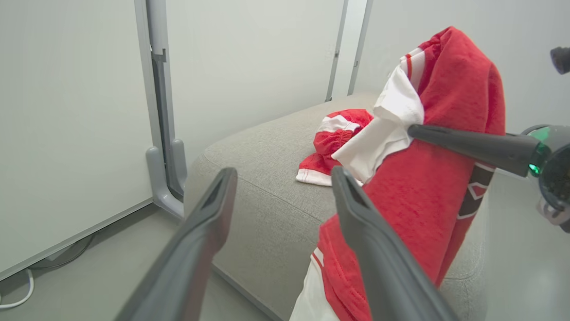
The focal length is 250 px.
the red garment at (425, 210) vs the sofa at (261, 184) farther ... sofa
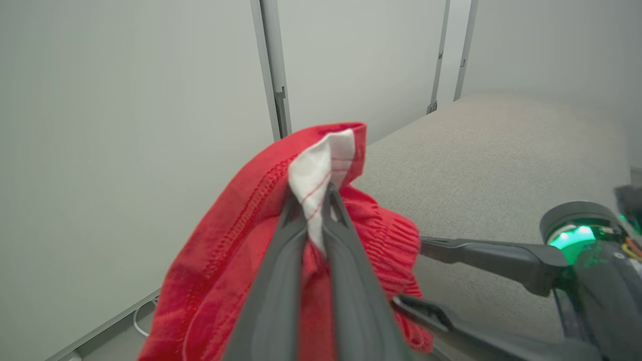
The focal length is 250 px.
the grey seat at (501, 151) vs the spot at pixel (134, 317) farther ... spot at pixel (134, 317)
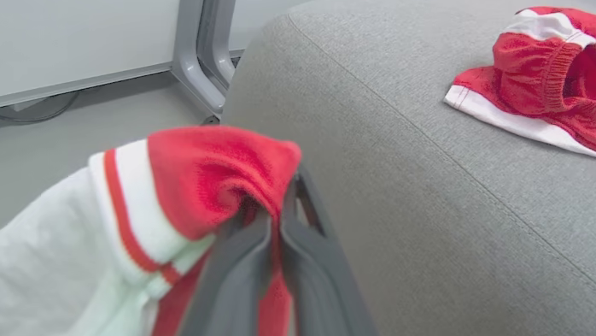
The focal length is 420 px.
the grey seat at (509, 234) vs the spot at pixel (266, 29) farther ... spot at pixel (266, 29)
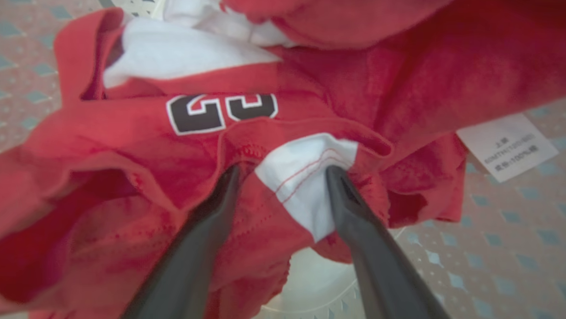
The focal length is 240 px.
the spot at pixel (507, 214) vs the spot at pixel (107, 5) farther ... spot at pixel (107, 5)
